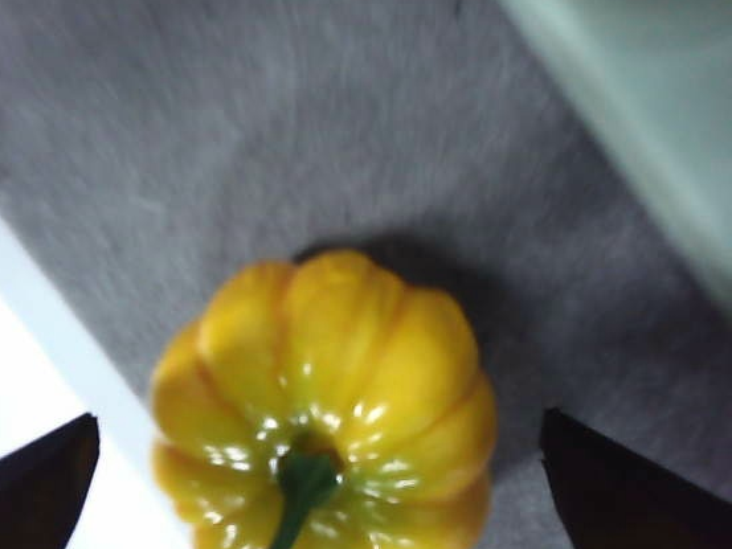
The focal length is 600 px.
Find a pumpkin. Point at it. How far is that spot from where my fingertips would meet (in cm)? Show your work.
Where the fingertips would meet: pixel (323, 431), depth ~ 12.3 cm
Pumpkin: pixel (330, 429), depth ~ 11.7 cm
Ahead = object depth - fingertip depth = 11.7 - 12.3 = -0.6 cm
Right of the fingertips ~ 0.1 cm
Down from the fingertips ~ -0.2 cm
Total distance = sqrt(ahead**2 + right**2 + down**2) = sqrt((-0.6)**2 + 0.1**2 + (-0.2)**2) = 0.6 cm
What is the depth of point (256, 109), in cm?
16.3
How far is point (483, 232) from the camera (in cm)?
15.6
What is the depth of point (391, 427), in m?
0.12
